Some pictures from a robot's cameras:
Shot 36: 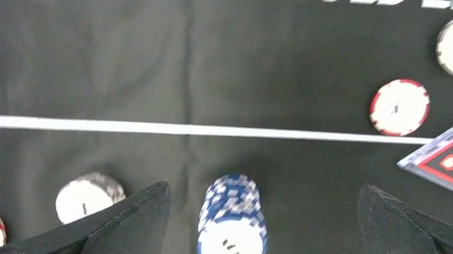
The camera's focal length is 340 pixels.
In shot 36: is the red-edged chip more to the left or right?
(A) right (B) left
(A) right
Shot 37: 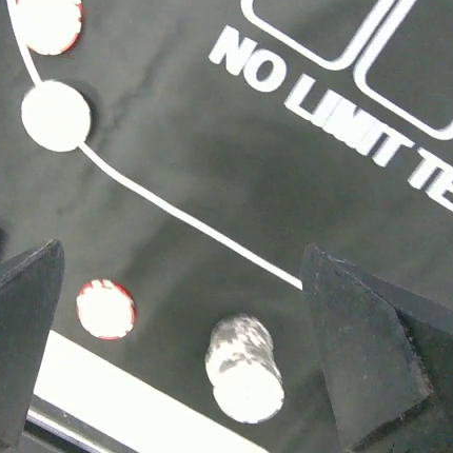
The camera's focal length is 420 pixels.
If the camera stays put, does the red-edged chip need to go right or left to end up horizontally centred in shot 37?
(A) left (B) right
(B) right
